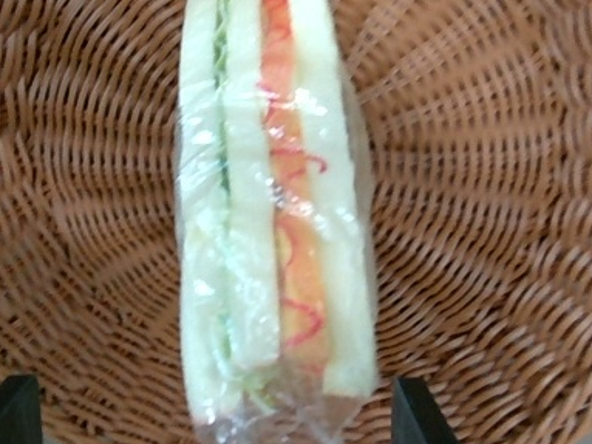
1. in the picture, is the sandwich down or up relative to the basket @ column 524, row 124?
down
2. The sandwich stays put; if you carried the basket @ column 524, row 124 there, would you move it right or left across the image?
left
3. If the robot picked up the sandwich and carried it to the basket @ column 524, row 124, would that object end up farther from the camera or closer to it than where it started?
farther
